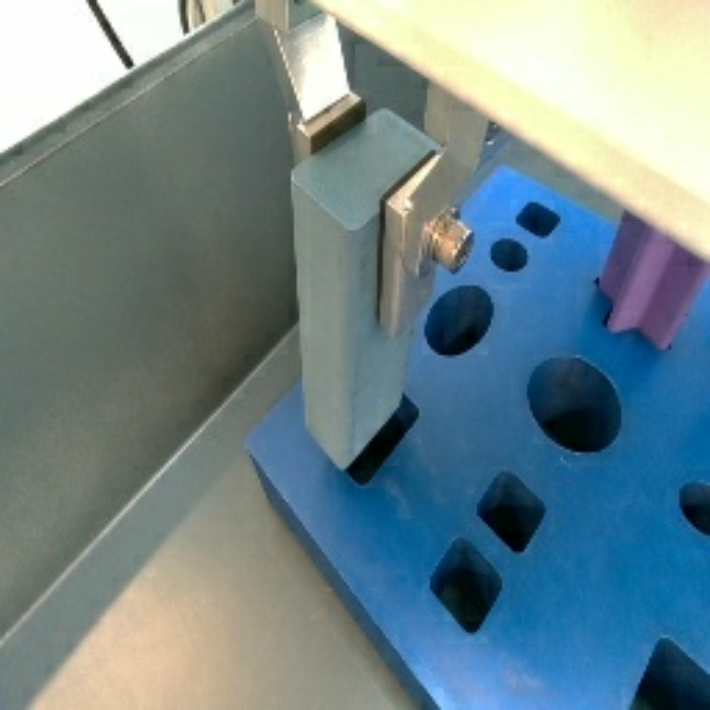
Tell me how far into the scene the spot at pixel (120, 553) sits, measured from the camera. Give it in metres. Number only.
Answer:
0.25
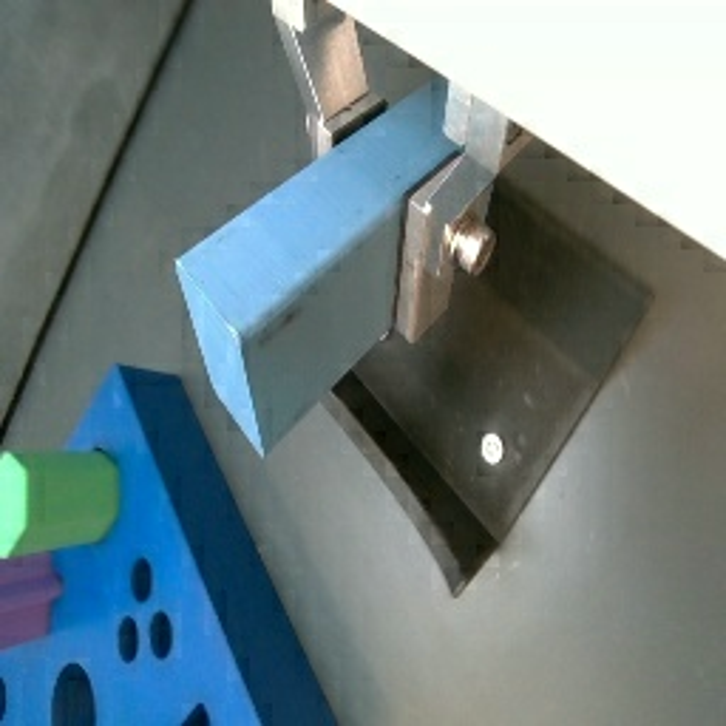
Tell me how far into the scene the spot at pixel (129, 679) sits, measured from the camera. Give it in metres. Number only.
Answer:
0.25
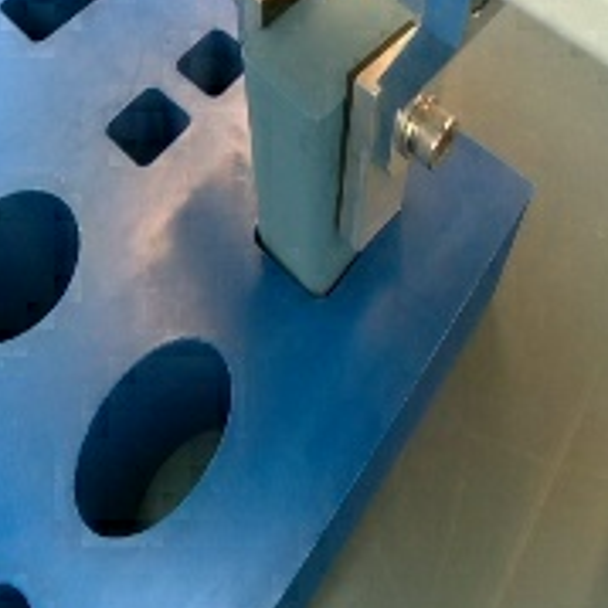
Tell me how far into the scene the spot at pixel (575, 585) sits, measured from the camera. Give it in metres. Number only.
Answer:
0.17
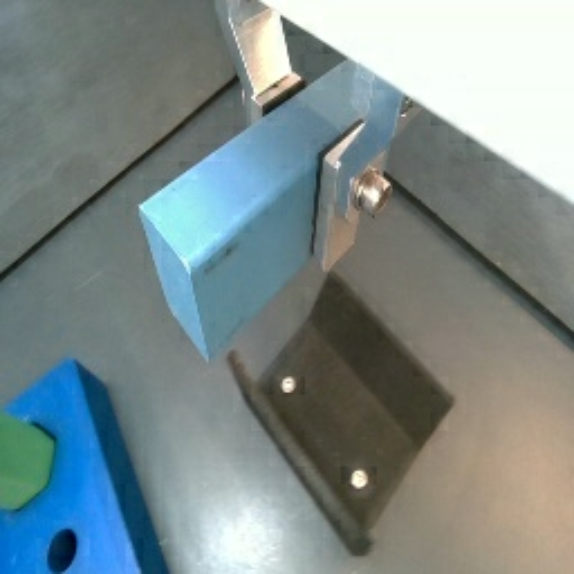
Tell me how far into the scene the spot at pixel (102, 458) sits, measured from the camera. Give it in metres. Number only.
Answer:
0.24
